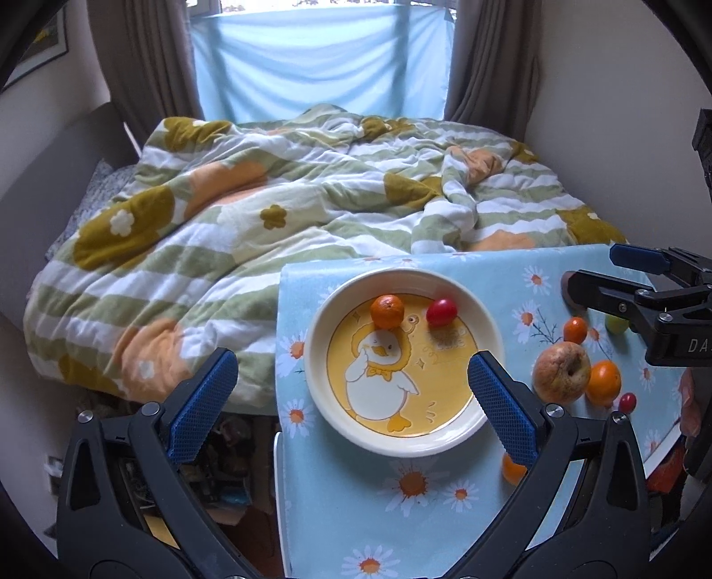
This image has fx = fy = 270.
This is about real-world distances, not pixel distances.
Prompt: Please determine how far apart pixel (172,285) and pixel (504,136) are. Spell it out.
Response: one hundred forty-five centimetres

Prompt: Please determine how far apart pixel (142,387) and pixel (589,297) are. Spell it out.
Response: eighty-three centimetres

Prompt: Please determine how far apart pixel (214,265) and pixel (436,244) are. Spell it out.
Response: forty-nine centimetres

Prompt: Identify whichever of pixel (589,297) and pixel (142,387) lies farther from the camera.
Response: pixel (142,387)

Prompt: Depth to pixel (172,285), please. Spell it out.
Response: fifty-three centimetres

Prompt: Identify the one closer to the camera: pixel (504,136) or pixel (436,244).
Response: pixel (436,244)

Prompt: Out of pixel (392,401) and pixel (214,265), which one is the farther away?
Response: pixel (214,265)

